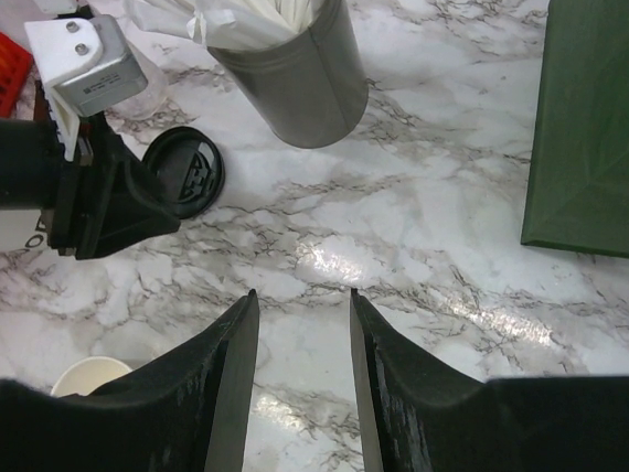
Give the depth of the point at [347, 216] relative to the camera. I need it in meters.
0.402 meters from the camera.
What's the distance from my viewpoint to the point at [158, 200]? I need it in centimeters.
It's roughly 35.3 centimeters from the lens.
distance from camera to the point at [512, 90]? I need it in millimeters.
Roughly 386 millimeters.
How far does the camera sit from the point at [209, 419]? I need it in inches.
Maybe 3.2 inches.
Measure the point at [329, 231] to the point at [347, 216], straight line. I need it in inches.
Roughly 0.8 inches in a straight line.
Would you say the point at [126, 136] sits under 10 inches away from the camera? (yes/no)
no
